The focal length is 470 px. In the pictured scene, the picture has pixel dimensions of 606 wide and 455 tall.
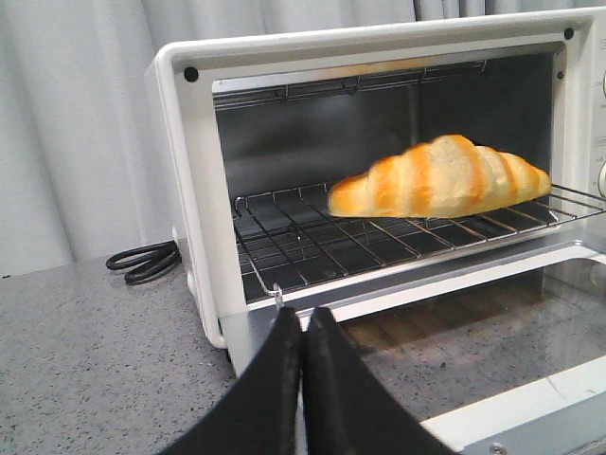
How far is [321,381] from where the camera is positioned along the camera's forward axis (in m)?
0.079

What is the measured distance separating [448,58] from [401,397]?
218 mm

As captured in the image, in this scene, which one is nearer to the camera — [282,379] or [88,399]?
[282,379]

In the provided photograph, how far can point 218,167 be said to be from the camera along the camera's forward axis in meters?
0.267

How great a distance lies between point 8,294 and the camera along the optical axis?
486mm

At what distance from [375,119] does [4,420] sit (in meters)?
0.458

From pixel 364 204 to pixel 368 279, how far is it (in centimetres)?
5.4

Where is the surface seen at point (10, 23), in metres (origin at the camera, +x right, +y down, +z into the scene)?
(-0.307, -0.195, 0.495)

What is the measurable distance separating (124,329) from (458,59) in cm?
32.9

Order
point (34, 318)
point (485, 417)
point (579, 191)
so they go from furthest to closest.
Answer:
point (34, 318)
point (579, 191)
point (485, 417)

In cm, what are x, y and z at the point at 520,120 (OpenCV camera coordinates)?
(18.4, -7.5, 40.0)

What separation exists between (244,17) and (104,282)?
35.8cm

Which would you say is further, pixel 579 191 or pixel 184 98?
pixel 579 191

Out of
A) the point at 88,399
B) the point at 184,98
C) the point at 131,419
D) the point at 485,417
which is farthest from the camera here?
the point at 88,399

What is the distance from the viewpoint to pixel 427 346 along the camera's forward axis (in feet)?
1.005

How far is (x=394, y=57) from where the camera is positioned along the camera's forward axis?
0.971 ft

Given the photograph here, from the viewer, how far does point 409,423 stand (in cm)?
6.7

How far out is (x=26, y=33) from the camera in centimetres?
50.1

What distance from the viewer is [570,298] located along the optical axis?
1.109 ft

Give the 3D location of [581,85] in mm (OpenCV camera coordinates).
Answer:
(202, -89, 342)

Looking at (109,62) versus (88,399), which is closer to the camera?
(88,399)

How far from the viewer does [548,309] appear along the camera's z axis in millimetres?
328

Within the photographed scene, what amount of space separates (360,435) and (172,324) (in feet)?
1.129
